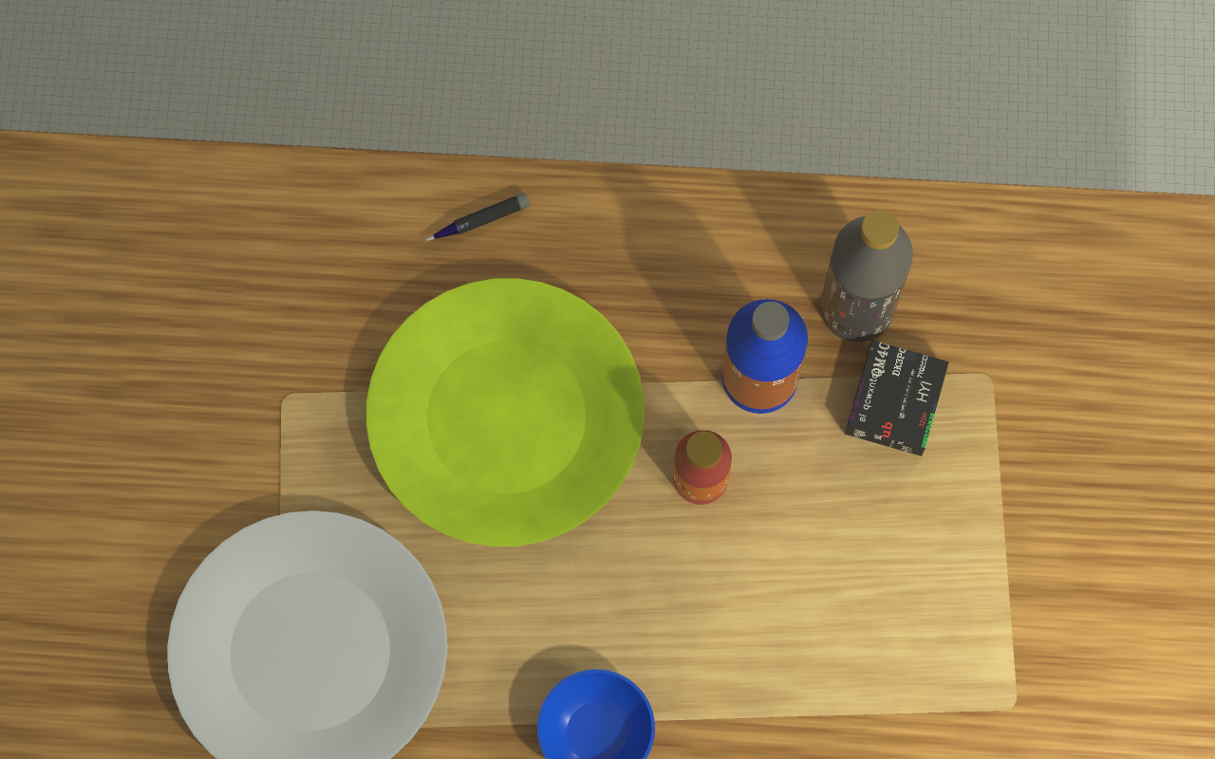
Check whether the distance from the camera to the bowl seen at (596, 718) is below 5 m. Yes
Distance from the bowl seen at (596, 718) to the spot at pixel (452, 318)? In meters, please. About 0.38 m.
What's the depth to the plate seen at (308, 642)? In meters, please. 2.09 m or so.
